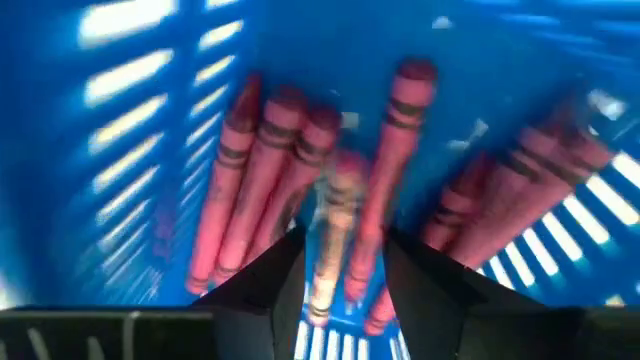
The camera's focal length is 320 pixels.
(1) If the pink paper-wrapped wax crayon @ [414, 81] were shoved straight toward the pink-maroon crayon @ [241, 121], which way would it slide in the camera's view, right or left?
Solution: left
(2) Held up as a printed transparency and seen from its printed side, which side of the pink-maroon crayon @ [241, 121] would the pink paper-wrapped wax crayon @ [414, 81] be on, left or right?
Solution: right
